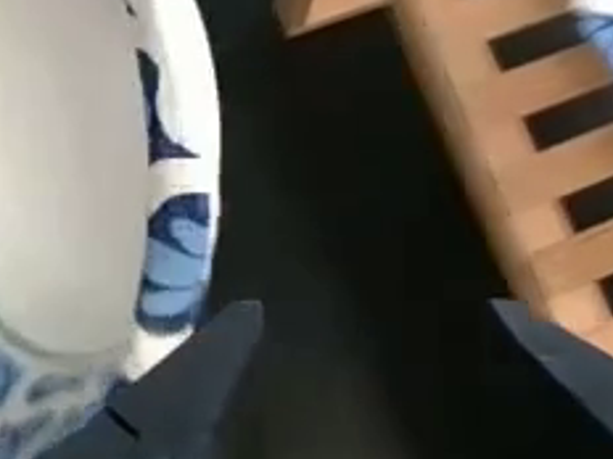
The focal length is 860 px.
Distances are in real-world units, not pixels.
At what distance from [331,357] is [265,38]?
162mm

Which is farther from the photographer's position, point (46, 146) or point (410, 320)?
point (410, 320)

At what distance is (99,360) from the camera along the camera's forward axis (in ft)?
0.716

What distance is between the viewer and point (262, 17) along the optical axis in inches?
17.10

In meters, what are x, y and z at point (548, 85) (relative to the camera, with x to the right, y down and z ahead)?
(0.074, -0.044, 0.261)

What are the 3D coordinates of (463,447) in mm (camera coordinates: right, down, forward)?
(74, 102, 406)

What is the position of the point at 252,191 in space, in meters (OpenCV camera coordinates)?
(-0.026, -0.019, 0.417)

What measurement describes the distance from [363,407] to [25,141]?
0.222 metres

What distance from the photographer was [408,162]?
42.9 cm

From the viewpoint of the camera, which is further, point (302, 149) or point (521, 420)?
point (302, 149)

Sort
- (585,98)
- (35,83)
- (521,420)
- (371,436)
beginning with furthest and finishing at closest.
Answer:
(371,436) → (585,98) → (35,83) → (521,420)

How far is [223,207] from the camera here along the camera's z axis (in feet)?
1.358

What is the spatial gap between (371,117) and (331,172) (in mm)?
36

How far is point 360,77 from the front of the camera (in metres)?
0.435

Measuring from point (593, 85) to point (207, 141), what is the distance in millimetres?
159

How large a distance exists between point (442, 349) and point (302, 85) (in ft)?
0.482

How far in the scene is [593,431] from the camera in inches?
2.92

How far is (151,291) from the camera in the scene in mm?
154

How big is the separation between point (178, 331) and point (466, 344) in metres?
0.279

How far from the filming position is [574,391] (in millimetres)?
78

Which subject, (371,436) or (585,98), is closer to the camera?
(585,98)

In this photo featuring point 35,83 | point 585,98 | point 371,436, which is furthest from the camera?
point 371,436

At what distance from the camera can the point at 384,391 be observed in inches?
16.01
